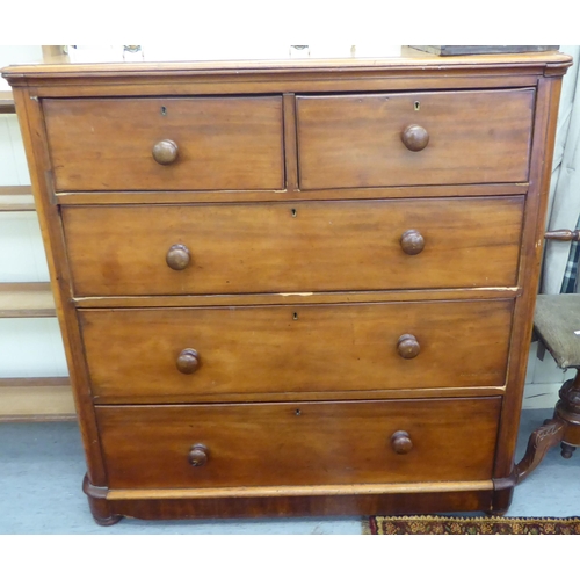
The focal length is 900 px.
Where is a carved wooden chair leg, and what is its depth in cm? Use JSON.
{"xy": [539, 447], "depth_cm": 232.5}
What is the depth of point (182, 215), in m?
1.939
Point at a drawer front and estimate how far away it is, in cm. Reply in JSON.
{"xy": [292, 245], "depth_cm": 196.1}
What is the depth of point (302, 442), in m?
2.150
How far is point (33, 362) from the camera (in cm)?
269.8
